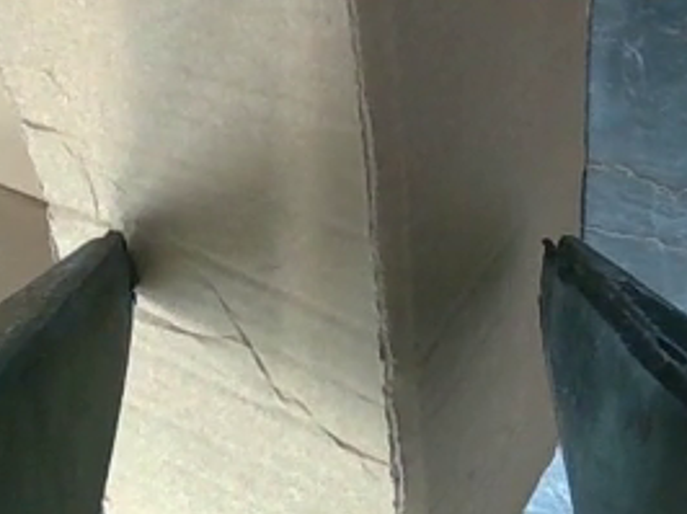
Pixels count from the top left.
the surface at (x=99, y=386) distance from viewpoint:
13.1 centimetres
the surface at (x=60, y=96) distance from viewpoint:
13.3 centimetres
the surface at (x=484, y=484) distance from viewpoint:
16.2 centimetres
the surface at (x=298, y=437) distance from viewpoint:
14.5 centimetres
the surface at (x=375, y=241) distance from viewpoint:
11.6 centimetres
the surface at (x=287, y=47) distance from viewpoint:
10.6 centimetres
